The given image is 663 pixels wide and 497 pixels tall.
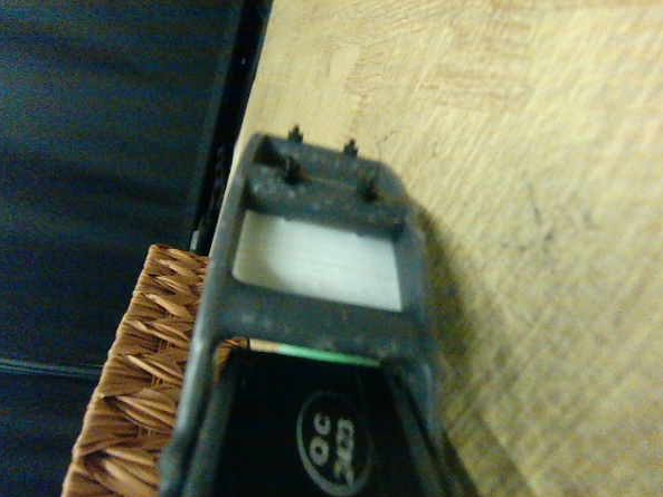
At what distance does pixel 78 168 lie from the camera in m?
0.559

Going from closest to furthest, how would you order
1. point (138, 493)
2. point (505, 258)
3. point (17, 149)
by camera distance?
point (505, 258) < point (138, 493) < point (17, 149)

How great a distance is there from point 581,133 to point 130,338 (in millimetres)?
202

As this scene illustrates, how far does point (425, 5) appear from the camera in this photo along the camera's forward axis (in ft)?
0.388

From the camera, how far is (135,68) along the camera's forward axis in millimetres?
556

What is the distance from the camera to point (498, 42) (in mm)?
83

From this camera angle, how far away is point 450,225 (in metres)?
0.084

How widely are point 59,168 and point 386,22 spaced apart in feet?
2.193

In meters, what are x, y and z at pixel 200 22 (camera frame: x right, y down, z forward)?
(-0.257, -0.441, 0.583)

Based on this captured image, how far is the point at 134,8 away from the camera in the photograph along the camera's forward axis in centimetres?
52.7

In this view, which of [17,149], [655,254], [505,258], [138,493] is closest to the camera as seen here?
[655,254]

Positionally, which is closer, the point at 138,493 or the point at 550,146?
the point at 550,146

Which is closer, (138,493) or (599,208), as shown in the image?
(599,208)

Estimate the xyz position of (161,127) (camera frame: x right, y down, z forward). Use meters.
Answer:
(-0.345, -0.240, 0.604)

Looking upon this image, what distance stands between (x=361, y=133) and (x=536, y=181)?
0.294 ft

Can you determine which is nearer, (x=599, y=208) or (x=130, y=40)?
(x=599, y=208)

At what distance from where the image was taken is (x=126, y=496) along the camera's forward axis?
0.115 m

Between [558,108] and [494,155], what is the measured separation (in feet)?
0.047

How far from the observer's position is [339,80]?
187 millimetres

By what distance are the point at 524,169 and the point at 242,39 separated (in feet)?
2.373

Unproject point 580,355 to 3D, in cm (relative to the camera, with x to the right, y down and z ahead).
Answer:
(3.8, 1.6, 5.5)

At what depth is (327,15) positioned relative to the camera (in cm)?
25.2

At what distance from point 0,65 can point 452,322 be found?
30.49 inches
